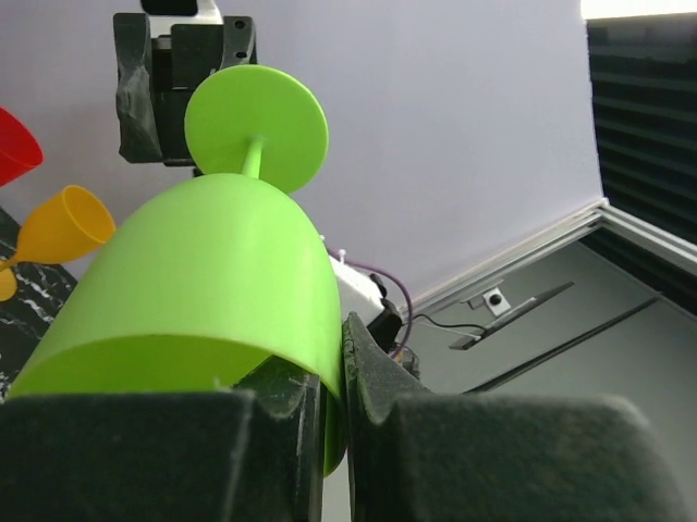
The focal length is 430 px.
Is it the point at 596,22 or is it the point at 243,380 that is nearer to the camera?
the point at 243,380

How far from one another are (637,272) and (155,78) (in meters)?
3.91

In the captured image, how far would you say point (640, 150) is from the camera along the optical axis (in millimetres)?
2550

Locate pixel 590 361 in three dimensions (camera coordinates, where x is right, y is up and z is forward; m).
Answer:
(1.778, -0.696, 3.005)

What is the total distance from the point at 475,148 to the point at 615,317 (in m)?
3.11

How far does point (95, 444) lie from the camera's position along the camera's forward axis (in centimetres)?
3.1

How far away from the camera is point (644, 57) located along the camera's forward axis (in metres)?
2.17

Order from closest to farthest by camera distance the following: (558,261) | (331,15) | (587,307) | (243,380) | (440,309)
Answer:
(243,380) < (331,15) < (440,309) < (587,307) < (558,261)

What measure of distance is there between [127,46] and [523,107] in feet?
2.20

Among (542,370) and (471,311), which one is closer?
(471,311)

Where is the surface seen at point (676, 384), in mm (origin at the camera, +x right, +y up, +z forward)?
(2121, -762, 2658)

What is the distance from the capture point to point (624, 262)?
342.5 cm

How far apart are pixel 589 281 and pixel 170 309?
403.4 cm

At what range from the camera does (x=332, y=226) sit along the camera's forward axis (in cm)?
78.9

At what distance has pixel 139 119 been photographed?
0.761 ft

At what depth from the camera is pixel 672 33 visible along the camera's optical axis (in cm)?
197.3

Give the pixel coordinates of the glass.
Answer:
(206, 282)

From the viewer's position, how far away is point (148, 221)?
4.58 inches
